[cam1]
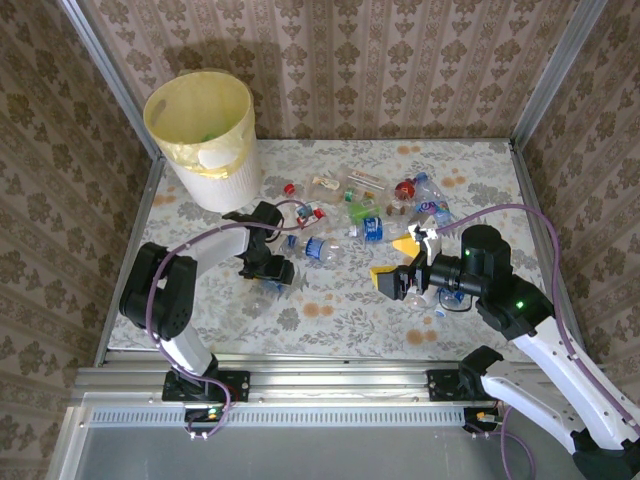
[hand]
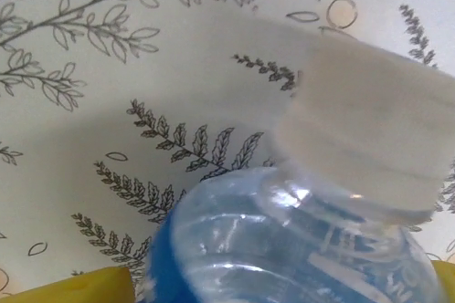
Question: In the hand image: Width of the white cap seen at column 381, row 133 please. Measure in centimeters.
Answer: approximately 3.8 cm

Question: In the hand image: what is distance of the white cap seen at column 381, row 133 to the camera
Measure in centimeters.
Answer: approximately 9.3 cm

